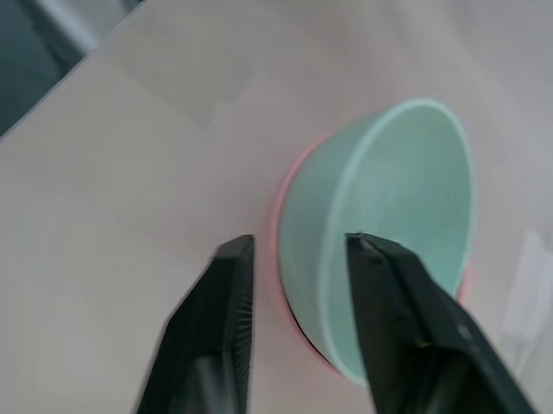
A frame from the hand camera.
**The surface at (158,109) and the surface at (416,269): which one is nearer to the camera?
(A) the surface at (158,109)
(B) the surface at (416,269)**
B

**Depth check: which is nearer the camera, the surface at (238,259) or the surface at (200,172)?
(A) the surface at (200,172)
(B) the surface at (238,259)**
B

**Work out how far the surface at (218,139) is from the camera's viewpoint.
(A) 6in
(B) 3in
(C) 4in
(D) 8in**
D

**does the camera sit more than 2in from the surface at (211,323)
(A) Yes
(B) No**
A

